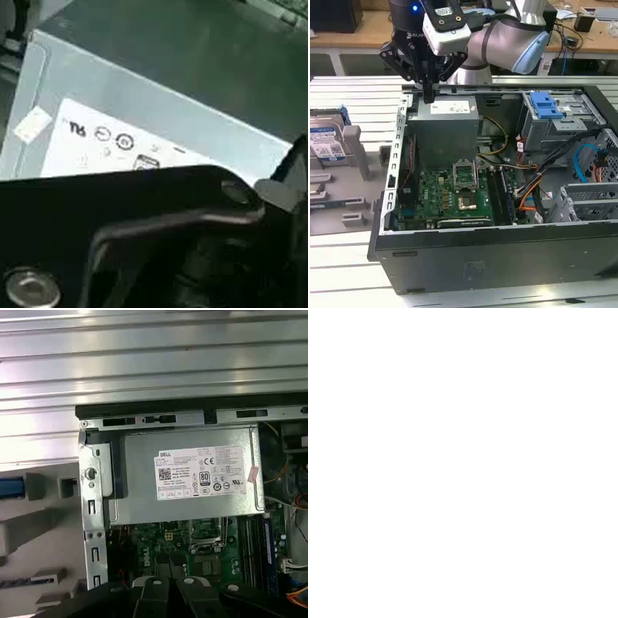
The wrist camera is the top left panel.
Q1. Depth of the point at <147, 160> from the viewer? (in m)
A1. approximately 0.228m

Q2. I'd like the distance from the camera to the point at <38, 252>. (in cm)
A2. approximately 8.2cm

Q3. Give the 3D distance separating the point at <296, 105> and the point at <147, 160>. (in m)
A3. approximately 0.065m

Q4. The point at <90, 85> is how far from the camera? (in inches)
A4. approximately 8.6in

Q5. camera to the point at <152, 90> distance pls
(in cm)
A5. approximately 21.5cm

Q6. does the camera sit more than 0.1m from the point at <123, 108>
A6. yes

